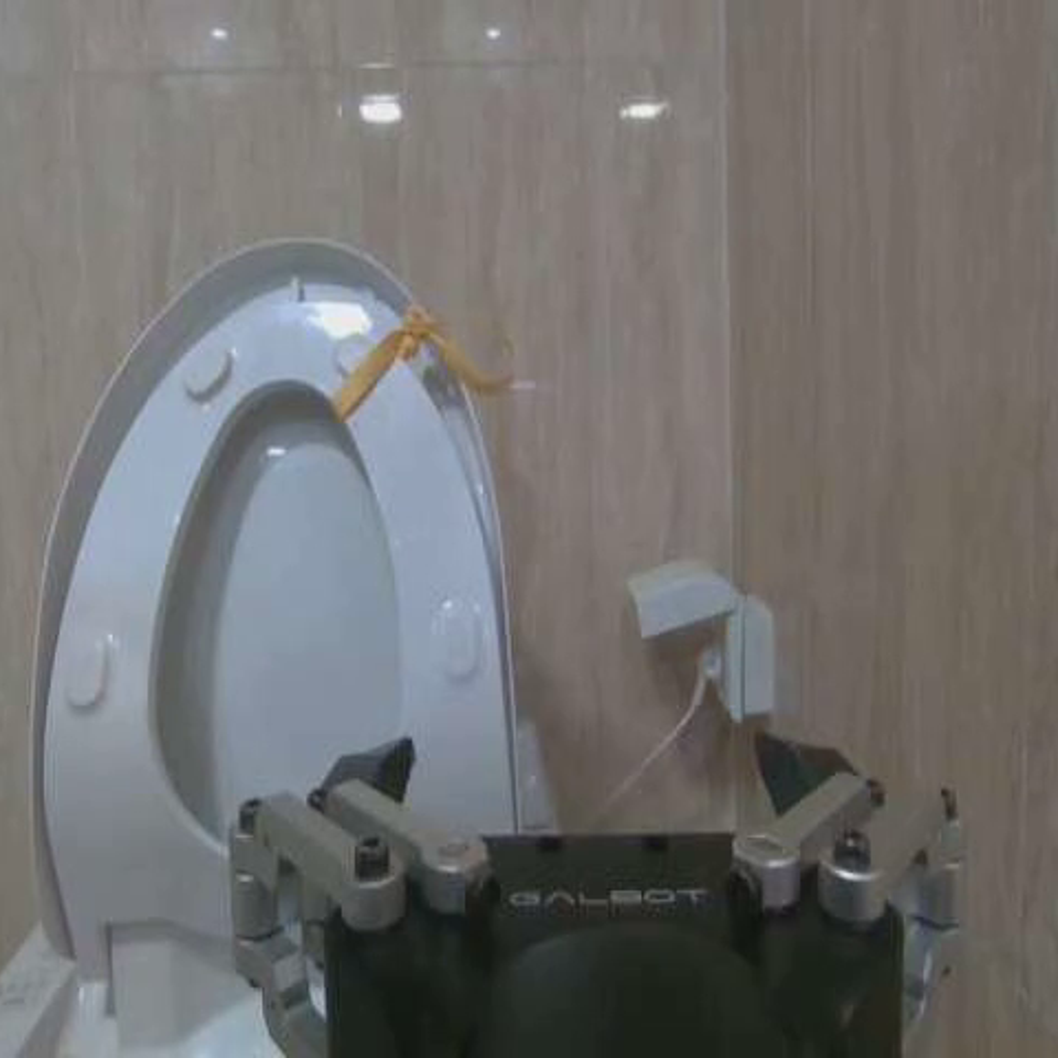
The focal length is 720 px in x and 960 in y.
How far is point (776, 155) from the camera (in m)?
0.76
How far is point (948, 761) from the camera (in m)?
0.49
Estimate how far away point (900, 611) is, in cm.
54.1
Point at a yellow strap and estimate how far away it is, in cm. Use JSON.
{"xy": [417, 331], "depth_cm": 60.3}
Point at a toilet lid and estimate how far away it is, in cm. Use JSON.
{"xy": [272, 605], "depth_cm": 62.6}
